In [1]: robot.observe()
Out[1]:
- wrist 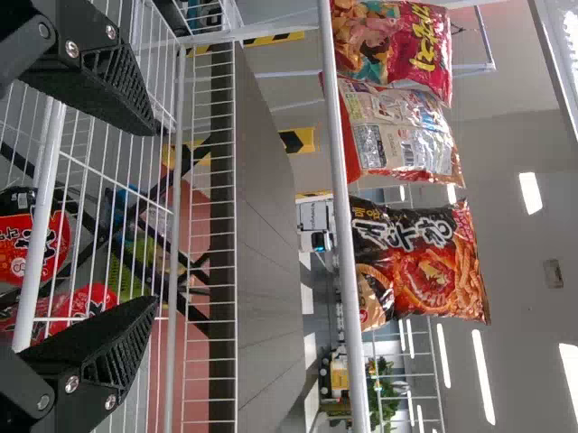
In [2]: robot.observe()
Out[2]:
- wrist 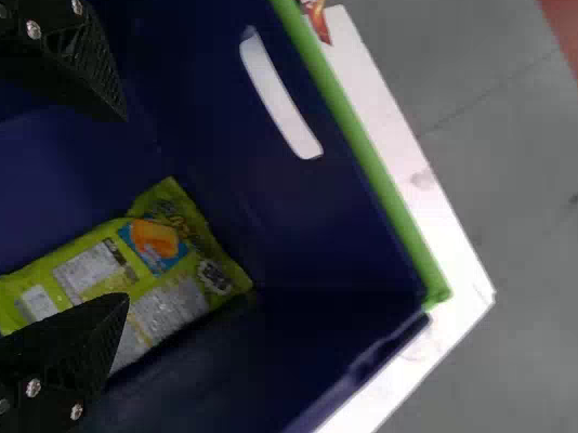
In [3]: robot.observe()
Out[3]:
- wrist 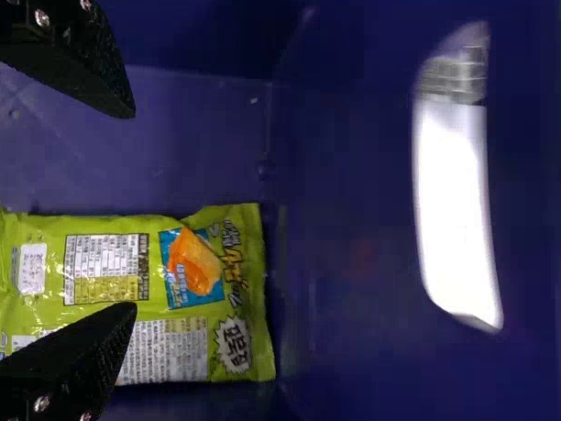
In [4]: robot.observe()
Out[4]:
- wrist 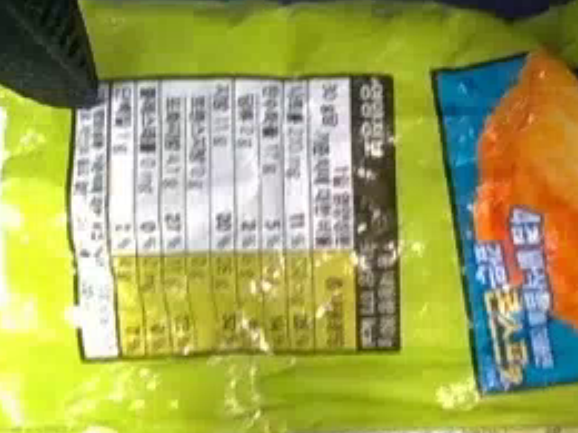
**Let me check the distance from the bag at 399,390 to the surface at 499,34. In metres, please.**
0.08 m.

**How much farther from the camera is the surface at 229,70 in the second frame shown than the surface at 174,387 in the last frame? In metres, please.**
0.18 m.

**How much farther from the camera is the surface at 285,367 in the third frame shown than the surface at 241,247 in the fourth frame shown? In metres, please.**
0.13 m.

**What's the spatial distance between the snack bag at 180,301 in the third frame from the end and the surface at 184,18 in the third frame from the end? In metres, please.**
0.29 m.

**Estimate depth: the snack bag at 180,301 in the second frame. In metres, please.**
0.47 m.

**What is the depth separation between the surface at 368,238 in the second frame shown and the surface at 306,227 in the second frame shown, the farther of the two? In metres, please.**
0.06 m.

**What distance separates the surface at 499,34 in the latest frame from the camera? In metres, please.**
0.18 m.

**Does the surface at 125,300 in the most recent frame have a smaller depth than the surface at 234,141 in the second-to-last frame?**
Yes.

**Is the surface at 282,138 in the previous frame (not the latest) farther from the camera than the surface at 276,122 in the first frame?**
No.

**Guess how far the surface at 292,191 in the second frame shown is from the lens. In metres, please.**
0.37 m.

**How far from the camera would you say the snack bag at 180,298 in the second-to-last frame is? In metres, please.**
0.31 m.

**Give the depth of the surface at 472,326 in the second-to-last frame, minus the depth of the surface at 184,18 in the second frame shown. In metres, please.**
-0.25 m.

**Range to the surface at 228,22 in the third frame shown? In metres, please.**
0.32 m.

